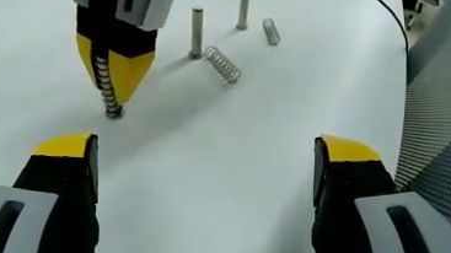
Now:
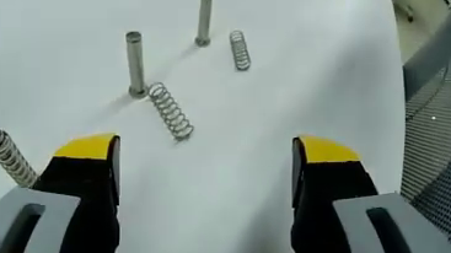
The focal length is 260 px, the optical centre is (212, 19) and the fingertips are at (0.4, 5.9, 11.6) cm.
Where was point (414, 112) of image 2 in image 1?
[414, 89]
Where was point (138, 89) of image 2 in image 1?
[195, 52]
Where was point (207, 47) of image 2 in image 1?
[245, 31]
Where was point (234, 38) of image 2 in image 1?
[266, 24]
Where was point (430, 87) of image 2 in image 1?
[427, 69]
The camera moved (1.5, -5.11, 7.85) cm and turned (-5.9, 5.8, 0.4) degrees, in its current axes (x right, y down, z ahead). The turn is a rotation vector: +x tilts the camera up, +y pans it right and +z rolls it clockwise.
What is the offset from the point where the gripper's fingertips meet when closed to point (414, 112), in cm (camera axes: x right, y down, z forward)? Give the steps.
In image 1: (414, 89)
Lens distortion: too large to triangulate
Estimated depth ≈ 20.5 cm
Right of the camera ≈ 21.9 cm
Down from the camera ≈ 10.1 cm
Offset = (right, down, depth) - fingertips = (21.9, 10.1, 20.5) - (0.4, 5.9, 11.6) = (21.5, 4.2, 8.9) cm
Is that point where the fingertips would close? no
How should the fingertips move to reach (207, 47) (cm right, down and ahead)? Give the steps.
In image 1: (245, 31)
Lens distortion: small
With the camera's turn undone = (245, 31) rotated by (5.9, -5.8, -0.4) degrees = (218, 4)
Shift in y = 4 - 47 = -43 px
Pixels from centre = 4 - 19 = -15 px
Depth = (focal length · move down - pixels from centre · move ahead) / shift = (260 · (-5.11) - (-15) · 7.85) / (-43) = (-1328.6 - (-117.75)) / (-43) = -1210.85 / (-43) = 28.2 cm
Right of the camera = (x - centre x) · depth / focal length = (207 - 212) · 28.2 / 260 = -0.5 cm
Down from the camera = (y - centre y) · depth / focal length = (47 - 19) · 28.2 / 260 = 3.0 cm
Offset = (right, down, depth) - fingertips = (-0.5, 3.0, 28.2) - (0.4, 5.9, 11.6) = (-0.9, -2.9, 16.6) cm
Is that point where the fingertips would close? no
